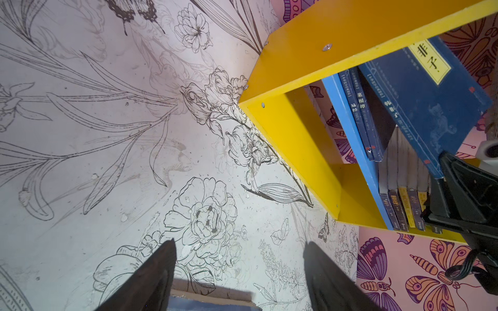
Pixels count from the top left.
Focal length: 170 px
Tell me the sideways distance I'd have to cover to line up with the navy book @ x=434, y=100. A rough figure will do.
Right by 26 centimeters.
What planar move lines the claw up with the yellow label @ x=428, y=55, no forward motion? A rough figure will do.
Right by 25 centimeters / up by 9 centimeters.
Tell me how much farther the gripper must advance to line up with the navy book @ x=434, y=100. A rough figure will do.
About 17 centimeters.
How far does the TCP still need to travel forward to reach the level of the yellow label @ x=428, y=55? A rough figure will do.
About 19 centimeters.
